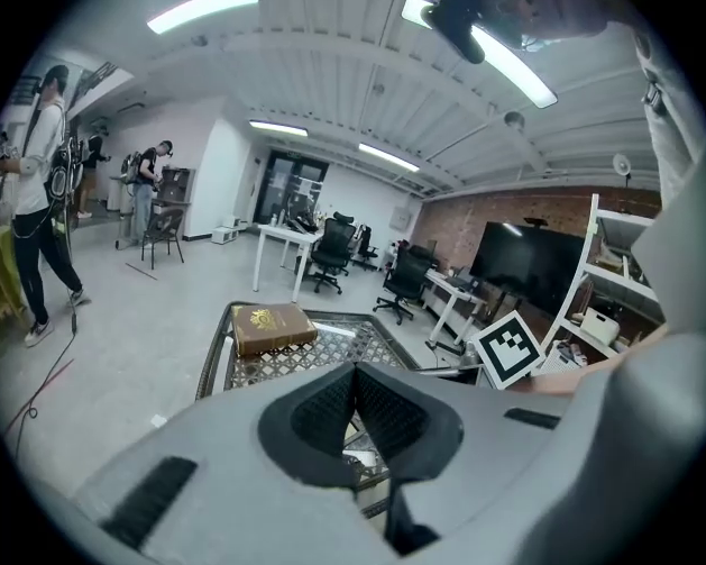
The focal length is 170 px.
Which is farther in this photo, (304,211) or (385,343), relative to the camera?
(304,211)

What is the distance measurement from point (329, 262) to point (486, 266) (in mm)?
1972

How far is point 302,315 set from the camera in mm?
527

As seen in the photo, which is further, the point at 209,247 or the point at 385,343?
the point at 209,247

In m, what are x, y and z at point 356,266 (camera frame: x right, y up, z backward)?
(0.091, 0.430, -4.599)

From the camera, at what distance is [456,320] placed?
2412mm

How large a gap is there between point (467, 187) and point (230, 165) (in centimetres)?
488.3

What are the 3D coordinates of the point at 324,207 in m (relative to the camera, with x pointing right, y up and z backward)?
(-0.778, 2.095, -4.441)

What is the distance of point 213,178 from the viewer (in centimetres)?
234.1

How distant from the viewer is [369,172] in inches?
156.50

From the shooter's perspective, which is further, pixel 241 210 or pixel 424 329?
pixel 241 210

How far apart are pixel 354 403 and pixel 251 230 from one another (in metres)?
5.366

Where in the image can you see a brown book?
[271,326]

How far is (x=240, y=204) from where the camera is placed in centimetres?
362.6

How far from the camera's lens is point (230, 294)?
1560 millimetres

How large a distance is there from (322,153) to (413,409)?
198.16 inches

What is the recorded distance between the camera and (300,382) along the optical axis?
0.249ft

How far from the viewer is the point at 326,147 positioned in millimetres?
3310
